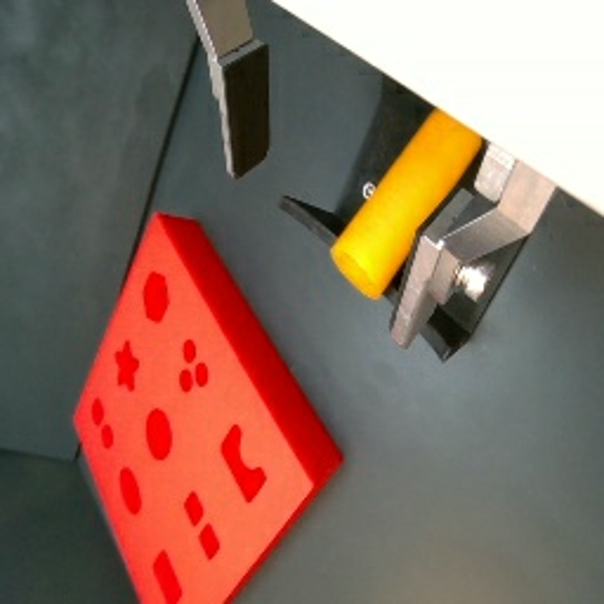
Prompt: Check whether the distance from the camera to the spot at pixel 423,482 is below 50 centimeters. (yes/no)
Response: Yes

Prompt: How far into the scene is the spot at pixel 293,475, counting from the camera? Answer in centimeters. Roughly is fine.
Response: 26 centimeters

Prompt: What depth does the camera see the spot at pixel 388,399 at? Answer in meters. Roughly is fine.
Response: 0.27 meters

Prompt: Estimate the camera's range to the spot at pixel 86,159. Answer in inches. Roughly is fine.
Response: 15 inches

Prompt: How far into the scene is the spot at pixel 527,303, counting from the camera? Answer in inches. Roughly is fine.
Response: 9 inches

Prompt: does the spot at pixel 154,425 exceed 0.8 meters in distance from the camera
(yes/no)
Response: No

